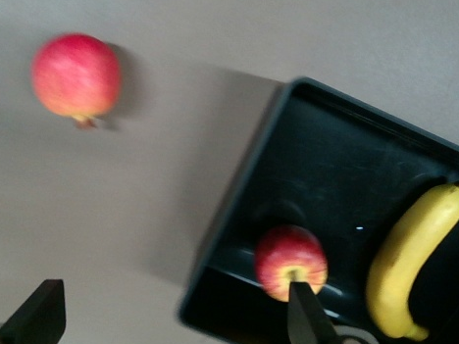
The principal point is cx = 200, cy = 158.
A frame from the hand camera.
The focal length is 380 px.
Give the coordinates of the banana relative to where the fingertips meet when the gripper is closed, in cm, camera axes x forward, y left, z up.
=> [20.4, -23.6, 0.4]
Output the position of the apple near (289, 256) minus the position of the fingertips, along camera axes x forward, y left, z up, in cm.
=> [19.1, -9.4, -3.0]
